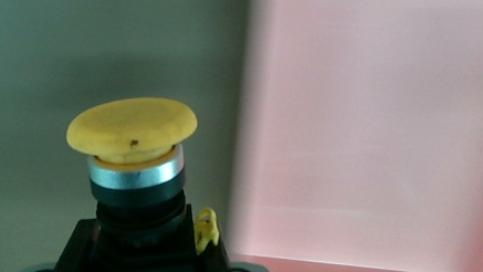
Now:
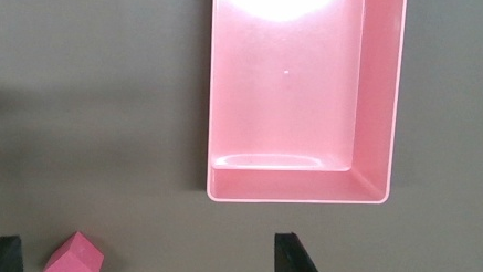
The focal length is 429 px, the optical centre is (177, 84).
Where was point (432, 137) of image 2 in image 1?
out of view
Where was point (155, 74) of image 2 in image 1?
hidden
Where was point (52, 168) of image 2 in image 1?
[19, 231]
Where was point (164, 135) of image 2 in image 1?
hidden
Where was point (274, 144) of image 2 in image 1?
[336, 231]
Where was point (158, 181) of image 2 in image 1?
hidden
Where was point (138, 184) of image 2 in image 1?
hidden
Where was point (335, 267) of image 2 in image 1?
out of view
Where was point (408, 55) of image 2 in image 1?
out of view
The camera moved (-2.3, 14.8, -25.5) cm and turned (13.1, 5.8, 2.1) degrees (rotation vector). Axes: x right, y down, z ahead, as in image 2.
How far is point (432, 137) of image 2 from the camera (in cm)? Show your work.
In image 1: out of view, so can't triangulate
Depth by eye ≈ 65.4 cm
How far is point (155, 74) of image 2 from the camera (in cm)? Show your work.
In image 1: hidden, so can't triangulate
Depth by eye ≈ 64.7 cm
